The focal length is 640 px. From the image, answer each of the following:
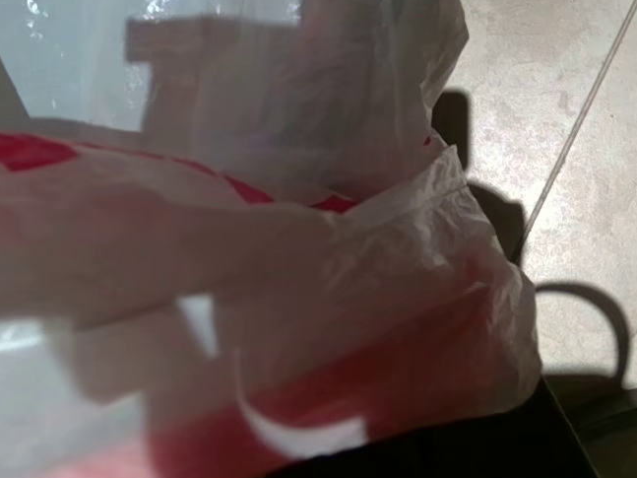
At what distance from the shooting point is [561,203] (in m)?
0.345

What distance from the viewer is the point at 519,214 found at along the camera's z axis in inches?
13.77

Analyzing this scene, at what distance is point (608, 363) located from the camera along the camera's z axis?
1.138 ft

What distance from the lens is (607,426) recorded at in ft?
1.142

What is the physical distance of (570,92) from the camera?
0.339m

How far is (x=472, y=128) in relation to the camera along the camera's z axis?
13.80 inches

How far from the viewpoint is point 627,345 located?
0.344 m

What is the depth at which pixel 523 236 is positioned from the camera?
35.1 cm

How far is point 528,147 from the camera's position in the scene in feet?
1.133
